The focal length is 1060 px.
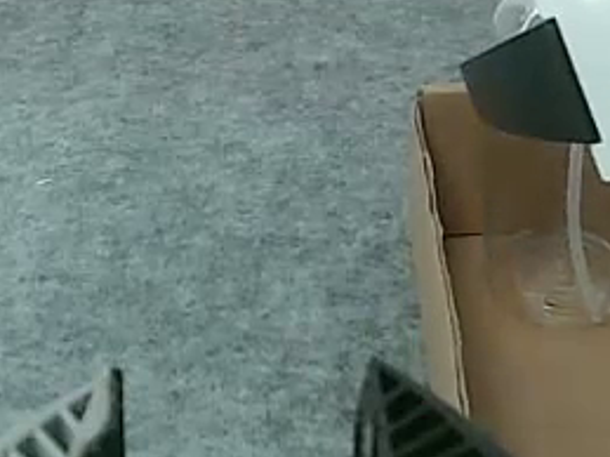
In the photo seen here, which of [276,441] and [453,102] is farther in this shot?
[453,102]

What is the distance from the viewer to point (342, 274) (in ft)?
1.19

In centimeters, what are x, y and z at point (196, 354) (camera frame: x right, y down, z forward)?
(-3.4, 3.9, 33.0)

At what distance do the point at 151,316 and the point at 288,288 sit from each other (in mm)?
47

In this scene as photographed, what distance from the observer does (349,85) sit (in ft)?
1.54

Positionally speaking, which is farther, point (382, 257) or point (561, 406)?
point (382, 257)

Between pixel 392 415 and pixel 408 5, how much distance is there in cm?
43.9

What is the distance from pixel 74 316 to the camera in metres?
0.35

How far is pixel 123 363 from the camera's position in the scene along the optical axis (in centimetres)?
32.7

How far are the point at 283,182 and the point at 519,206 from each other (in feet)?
0.37

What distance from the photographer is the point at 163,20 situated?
52.9 centimetres

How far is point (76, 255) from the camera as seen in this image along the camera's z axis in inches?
14.87

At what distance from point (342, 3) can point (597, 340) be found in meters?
0.27

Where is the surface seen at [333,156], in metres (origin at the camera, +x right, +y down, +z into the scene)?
(0.011, -0.029, 0.425)

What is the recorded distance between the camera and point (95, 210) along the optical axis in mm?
401

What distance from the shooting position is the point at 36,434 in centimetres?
11.4

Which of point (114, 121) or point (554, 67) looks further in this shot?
point (114, 121)

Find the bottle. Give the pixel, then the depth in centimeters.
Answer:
(578, 199), 30.7 centimeters
